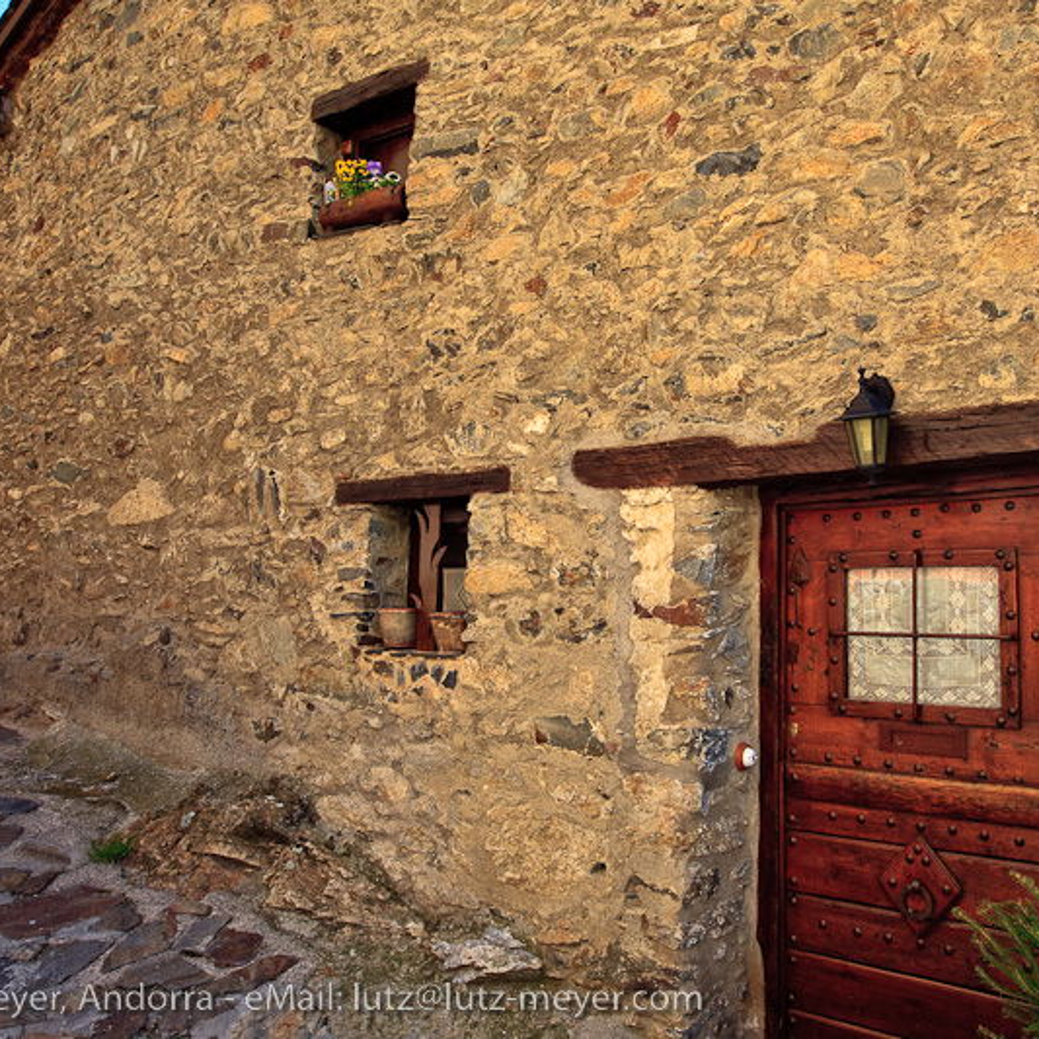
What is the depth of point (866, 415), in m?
2.60
